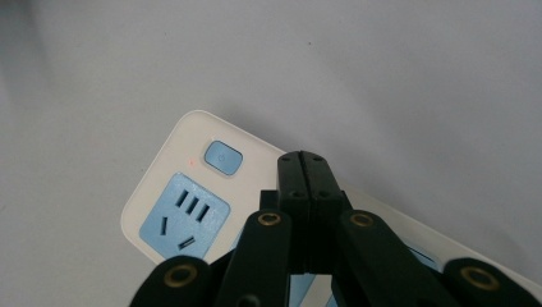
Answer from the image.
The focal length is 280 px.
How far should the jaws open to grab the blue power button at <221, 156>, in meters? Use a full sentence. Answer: A gripper closing on the blue power button at <221, 156> needs an opening of about 0.012 meters.
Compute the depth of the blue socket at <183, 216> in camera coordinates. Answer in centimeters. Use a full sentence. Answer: From the viewpoint of this photo, the blue socket at <183, 216> is 12.2 centimeters away.
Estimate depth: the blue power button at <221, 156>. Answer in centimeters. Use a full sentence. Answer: Relative to the camera, the blue power button at <221, 156> sits at a depth of 12.6 centimeters.
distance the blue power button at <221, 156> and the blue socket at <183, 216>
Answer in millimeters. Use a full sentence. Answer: The straight-line distance between the blue power button at <221, 156> and the blue socket at <183, 216> is 31 millimeters.
